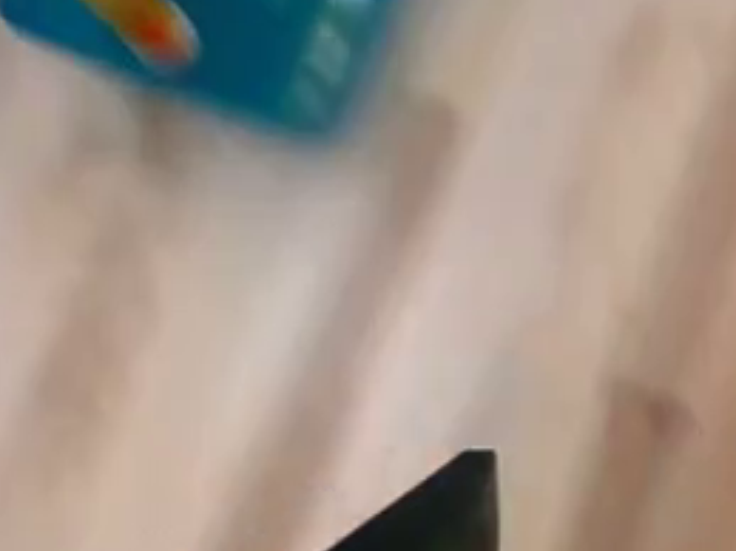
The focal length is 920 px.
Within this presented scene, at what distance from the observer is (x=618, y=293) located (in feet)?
1.26

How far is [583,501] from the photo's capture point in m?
0.37

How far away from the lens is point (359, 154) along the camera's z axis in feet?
1.34

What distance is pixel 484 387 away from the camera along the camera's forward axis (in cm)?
38.5

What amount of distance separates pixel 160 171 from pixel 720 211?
24.0 cm

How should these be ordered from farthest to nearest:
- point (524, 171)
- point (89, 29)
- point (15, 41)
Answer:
point (15, 41)
point (524, 171)
point (89, 29)

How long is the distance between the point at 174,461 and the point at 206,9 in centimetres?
18.5

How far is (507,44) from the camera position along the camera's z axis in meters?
0.41

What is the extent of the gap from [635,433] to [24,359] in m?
0.26

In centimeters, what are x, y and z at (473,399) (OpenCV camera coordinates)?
(4.5, 5.2, 38.5)

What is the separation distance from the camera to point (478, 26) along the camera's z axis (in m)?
0.41

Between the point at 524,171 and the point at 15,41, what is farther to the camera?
the point at 15,41

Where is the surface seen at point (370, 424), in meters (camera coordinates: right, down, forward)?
(0.003, 0.062, 0.390)

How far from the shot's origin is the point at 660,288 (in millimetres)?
381

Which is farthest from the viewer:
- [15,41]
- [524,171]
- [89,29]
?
[15,41]

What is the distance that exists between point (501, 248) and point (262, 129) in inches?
4.49

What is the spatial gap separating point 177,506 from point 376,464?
82 mm

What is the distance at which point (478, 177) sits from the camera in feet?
1.31

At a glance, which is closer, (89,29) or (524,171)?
(89,29)

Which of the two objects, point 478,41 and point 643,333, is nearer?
point 643,333

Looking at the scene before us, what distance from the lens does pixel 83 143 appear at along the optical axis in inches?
16.79

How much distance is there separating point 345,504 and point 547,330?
0.11 meters

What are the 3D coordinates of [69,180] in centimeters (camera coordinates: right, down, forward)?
(-12.1, -3.9, 42.5)
